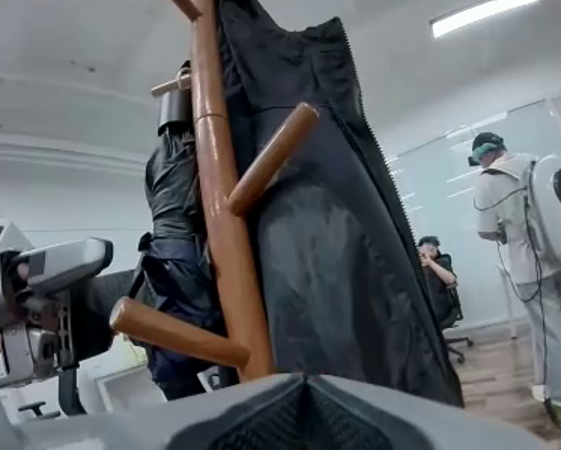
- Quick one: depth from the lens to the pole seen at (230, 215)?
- 0.6 ft
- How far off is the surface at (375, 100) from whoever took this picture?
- 10.1 ft
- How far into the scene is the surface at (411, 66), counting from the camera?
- 8.7 ft
